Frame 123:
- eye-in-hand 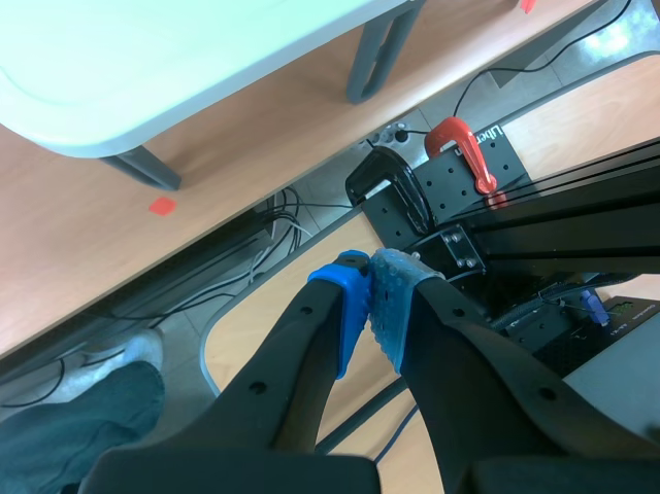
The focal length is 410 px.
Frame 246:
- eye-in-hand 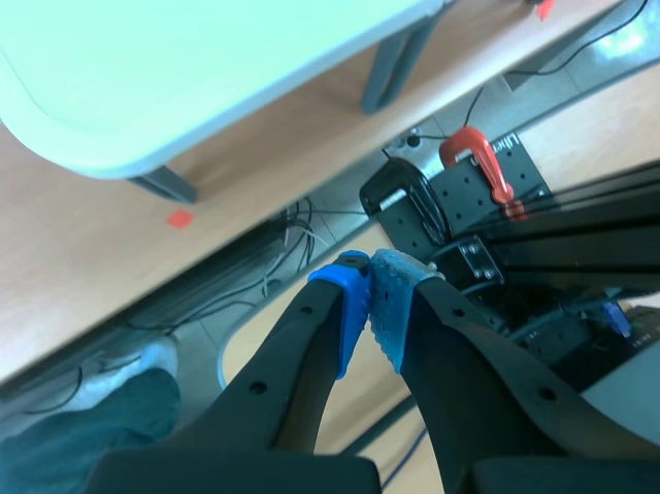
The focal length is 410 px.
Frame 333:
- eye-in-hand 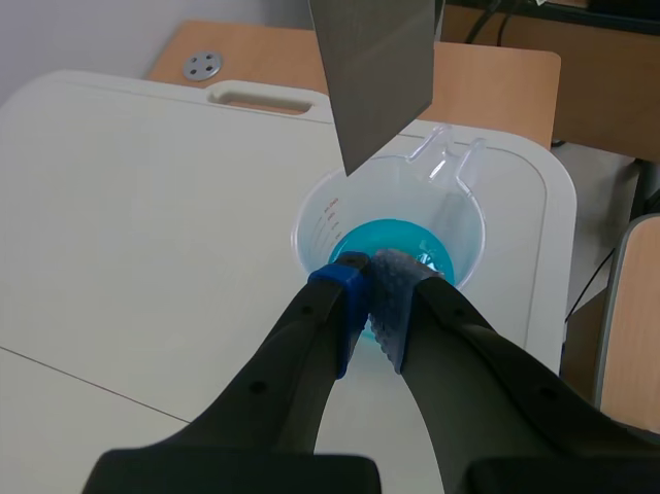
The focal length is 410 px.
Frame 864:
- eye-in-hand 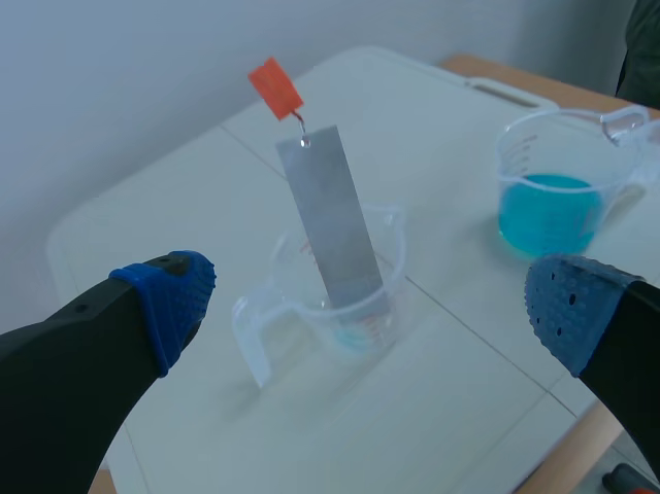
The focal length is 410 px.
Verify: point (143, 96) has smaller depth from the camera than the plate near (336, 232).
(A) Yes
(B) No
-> (B)
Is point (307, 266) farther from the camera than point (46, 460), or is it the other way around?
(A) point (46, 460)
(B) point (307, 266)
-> (B)
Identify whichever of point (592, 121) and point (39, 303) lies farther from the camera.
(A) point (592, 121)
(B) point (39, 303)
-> (B)
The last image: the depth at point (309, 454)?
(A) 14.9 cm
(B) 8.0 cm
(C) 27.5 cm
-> (C)
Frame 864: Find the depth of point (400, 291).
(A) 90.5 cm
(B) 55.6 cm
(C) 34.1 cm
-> (C)
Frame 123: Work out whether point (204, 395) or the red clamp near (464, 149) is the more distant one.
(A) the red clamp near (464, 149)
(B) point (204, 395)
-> (B)
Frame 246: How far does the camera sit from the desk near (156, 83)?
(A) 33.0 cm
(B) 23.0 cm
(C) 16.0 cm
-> (B)
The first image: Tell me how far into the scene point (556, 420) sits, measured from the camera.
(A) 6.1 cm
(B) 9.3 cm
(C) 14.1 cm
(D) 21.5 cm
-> (A)
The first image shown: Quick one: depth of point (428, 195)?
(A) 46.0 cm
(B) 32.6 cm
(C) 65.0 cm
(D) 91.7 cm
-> (A)
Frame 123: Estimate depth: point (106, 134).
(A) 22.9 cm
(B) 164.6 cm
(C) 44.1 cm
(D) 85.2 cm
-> (A)
